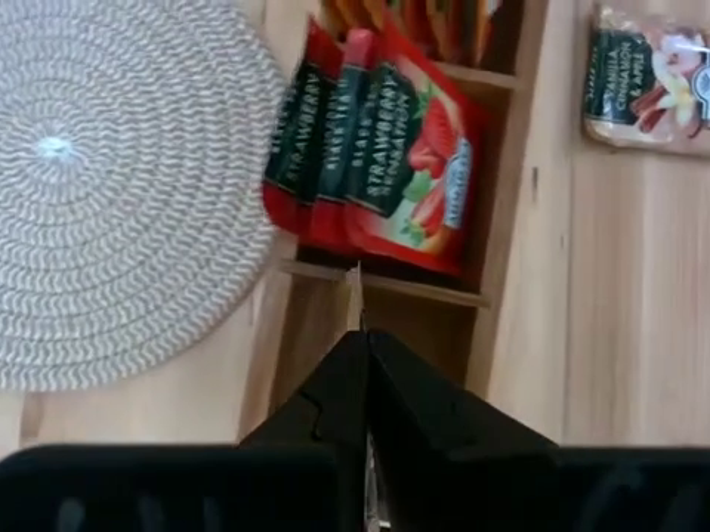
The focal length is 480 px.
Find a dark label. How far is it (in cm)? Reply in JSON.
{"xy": [620, 82], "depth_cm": 21.0}
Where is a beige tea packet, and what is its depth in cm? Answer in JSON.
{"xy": [669, 67], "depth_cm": 21.0}
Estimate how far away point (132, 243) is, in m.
0.199
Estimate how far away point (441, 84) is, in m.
0.159
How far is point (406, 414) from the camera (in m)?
0.070
